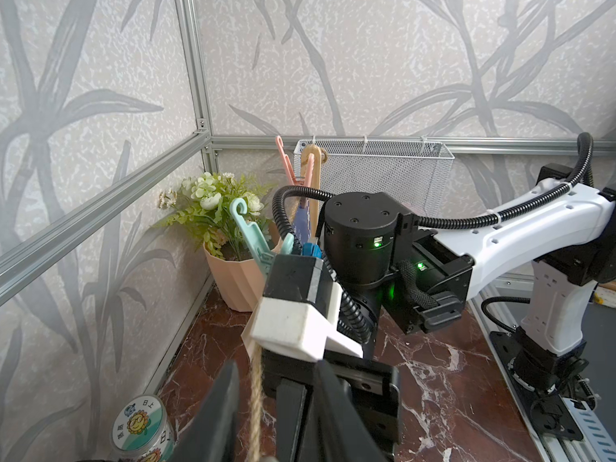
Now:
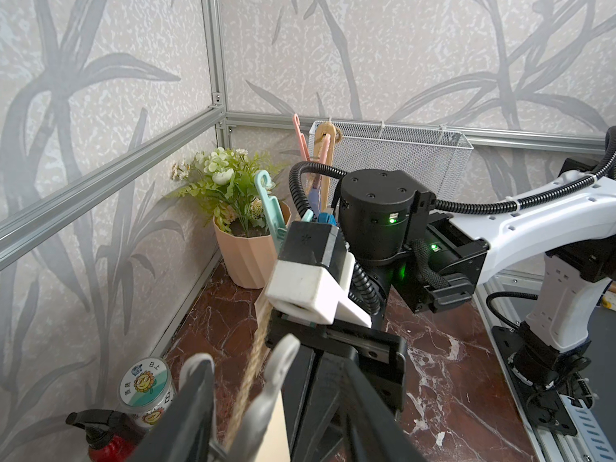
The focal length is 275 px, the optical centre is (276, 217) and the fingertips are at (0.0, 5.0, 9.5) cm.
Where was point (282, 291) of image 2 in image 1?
[268, 331]
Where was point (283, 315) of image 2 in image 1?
[273, 352]
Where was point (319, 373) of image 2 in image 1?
[311, 412]
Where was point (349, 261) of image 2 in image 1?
[336, 292]
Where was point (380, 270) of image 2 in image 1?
[369, 293]
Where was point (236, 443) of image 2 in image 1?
out of view
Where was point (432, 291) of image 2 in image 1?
[421, 311]
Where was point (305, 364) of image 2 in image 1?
[297, 402]
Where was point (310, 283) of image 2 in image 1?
[296, 322]
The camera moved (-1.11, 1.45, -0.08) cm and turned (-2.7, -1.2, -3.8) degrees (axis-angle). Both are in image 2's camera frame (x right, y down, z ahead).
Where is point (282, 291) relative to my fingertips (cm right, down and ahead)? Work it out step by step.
Match in image 1: (268, 331)
Lens distortion: small, but non-square pixels can throw off triangulation
Estimated depth ≈ 14.3 cm
Right of the camera ≈ 0.3 cm
Down from the camera ≈ 3.6 cm
From the fingertips = (right, down, depth) − fingertips = (0.3, 3.6, 14.3) − (0.0, 5.0, 9.5) = (0.3, -1.4, 4.8) cm
Between the fingers? no
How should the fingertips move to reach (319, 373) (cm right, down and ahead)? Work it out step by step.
Match in image 1: (311, 412)
Lens distortion: small
With the camera's turn undone = (311, 412) rotated by (2.7, 1.2, 3.8) degrees = (303, 396)
Shift in y = 396 − 373 = 23 px
Pixels from centre = 396 − 217 = 179 px
Depth = (focal length × move down − pixels from centre × move ahead) ÷ shift = (275 × 1.45 − 179 × (-0.08)) ÷ 23 = (398.75 − (-14.32)) ÷ 23 = 413.07 ÷ 23 = 18.0 cm
Right of the camera ≈ 2.8 cm
Down from the camera ≈ 9.6 cm
From the fingertips = (right, down, depth) − fingertips = (2.8, 9.6, 18.0) − (0.0, 5.0, 9.5) = (2.8, 4.6, 8.5) cm
Between the fingers? no
